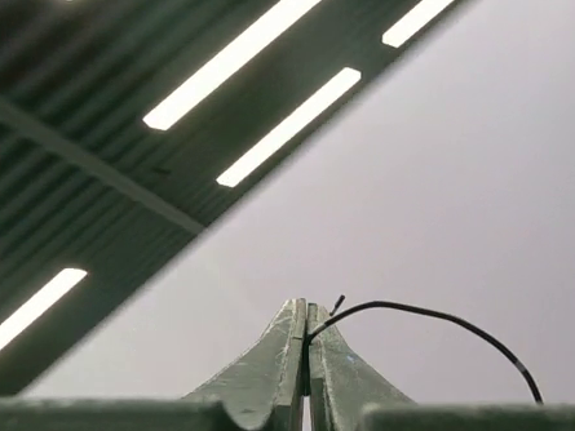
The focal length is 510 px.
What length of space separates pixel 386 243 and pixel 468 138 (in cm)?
20.3

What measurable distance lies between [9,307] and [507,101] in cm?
233.0

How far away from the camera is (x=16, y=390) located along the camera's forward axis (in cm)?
288.8

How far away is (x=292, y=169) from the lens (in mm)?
807

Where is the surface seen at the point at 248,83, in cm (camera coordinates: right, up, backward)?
(-18.3, 63.4, -250.7)

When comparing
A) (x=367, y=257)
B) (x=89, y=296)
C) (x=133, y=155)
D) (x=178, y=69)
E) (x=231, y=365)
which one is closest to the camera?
(x=231, y=365)

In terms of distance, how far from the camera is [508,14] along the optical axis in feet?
2.627

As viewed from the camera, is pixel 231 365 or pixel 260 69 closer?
pixel 231 365

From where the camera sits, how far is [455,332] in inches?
27.84

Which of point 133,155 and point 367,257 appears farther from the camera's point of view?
point 133,155

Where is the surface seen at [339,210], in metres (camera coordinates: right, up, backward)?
(0.080, 0.006, -0.779)

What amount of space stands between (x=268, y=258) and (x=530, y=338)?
399 millimetres

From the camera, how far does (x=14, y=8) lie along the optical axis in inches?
57.48

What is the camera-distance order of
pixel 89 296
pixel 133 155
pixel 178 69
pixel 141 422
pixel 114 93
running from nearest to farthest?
pixel 141 422
pixel 114 93
pixel 178 69
pixel 133 155
pixel 89 296

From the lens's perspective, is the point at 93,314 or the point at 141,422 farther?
the point at 93,314

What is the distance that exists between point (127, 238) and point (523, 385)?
223.4 centimetres

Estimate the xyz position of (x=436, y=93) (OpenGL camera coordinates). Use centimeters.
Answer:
(23.2, 18.9, -79.3)

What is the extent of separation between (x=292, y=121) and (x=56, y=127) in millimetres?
1500

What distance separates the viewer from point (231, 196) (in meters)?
3.095

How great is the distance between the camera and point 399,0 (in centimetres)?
295.6

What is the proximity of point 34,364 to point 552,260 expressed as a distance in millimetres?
2877

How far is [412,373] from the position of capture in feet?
2.313

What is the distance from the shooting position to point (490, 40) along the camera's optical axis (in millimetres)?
797
